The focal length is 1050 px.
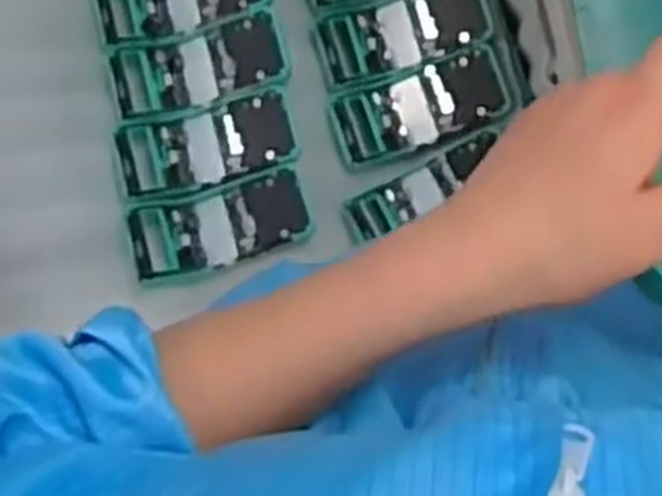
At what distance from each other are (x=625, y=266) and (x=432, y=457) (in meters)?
0.126

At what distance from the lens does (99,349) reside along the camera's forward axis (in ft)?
1.324

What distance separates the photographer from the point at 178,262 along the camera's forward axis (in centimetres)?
101.5

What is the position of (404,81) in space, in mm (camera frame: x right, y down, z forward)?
(76, -173, 1076)

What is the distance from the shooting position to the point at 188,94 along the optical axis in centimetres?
108.8

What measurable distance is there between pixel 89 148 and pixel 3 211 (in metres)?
0.114

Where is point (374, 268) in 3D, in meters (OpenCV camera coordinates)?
(0.016, 0.007, 0.381)

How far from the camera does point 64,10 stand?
1084 mm

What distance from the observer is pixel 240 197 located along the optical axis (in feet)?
3.401

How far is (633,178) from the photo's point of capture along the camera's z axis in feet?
1.170

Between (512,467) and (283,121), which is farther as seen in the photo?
(283,121)

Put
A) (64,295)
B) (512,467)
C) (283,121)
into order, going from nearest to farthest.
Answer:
(512,467) < (283,121) < (64,295)

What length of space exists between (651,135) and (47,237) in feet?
2.815

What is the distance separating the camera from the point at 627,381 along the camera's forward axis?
0.422 m

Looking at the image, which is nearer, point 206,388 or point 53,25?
point 206,388

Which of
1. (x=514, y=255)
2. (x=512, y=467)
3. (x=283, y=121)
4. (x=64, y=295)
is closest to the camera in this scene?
(x=512, y=467)

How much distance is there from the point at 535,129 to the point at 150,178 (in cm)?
70.0

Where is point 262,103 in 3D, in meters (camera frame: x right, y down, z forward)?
(-0.066, -0.141, 1.026)

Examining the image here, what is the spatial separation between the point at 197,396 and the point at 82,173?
80.0cm

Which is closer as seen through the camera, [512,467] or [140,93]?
[512,467]

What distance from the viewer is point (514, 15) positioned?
1.048 meters

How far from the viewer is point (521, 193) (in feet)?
1.220

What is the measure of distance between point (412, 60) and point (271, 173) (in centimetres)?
20.0
